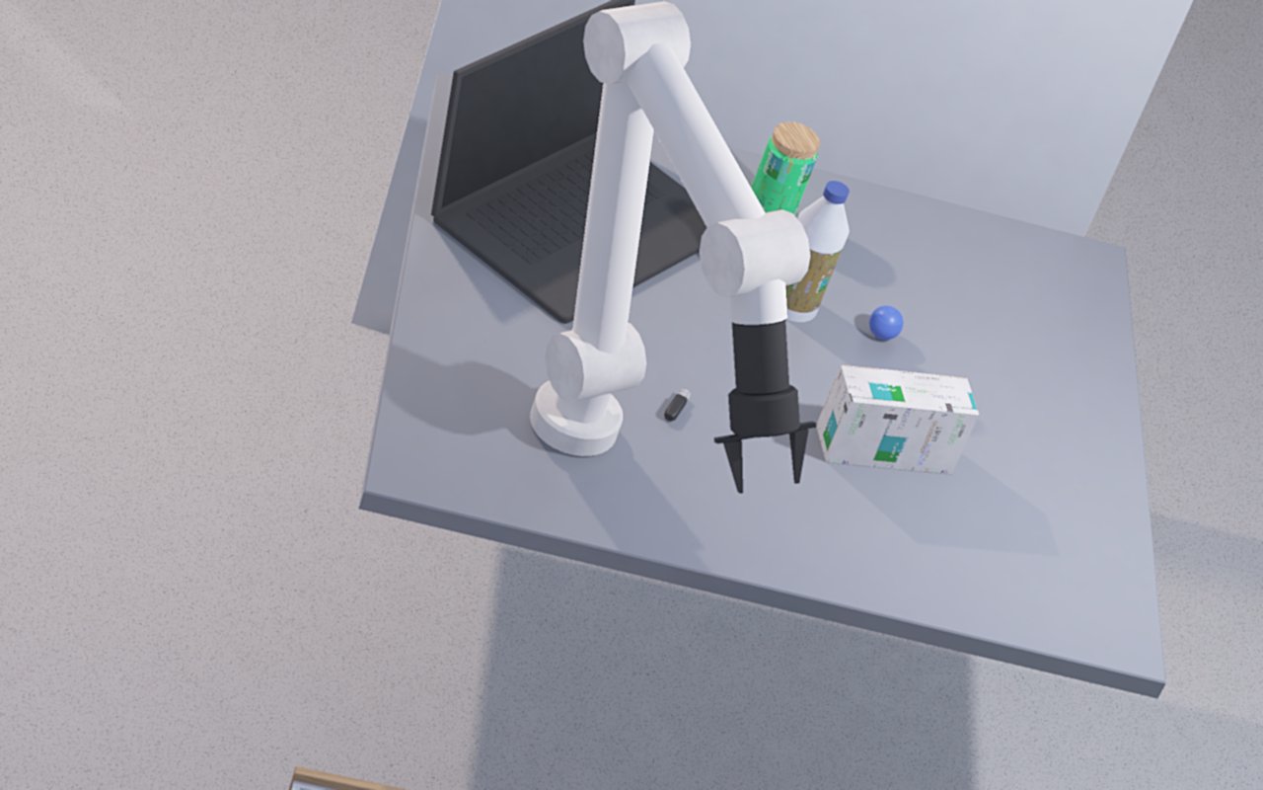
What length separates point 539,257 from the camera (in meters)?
4.075

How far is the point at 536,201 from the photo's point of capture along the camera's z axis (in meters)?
4.156

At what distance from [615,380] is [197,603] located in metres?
0.874

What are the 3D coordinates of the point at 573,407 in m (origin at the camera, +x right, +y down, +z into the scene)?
(-0.067, 0.014, 3.819)

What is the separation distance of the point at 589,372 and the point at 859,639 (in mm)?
1065

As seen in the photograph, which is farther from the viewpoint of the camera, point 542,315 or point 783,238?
point 542,315

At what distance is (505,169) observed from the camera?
13.636 ft

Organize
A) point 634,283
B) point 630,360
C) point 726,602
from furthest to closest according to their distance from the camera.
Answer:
point 726,602
point 634,283
point 630,360

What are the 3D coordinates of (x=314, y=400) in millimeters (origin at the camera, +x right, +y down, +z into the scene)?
(-455, 8, 4752)

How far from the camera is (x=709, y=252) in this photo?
11.505ft

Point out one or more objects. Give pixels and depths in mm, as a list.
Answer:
- plug (677,405): 3934 mm
- bottle (823,251): 4064 mm

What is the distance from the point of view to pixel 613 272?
3722mm

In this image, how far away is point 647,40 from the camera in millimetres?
3583

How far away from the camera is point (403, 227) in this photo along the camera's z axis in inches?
188.18

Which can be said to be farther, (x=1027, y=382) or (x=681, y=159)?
(x=1027, y=382)

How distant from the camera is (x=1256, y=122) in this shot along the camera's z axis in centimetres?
598.0

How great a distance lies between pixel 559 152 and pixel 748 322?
2.636 feet

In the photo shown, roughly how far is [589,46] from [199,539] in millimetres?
1167
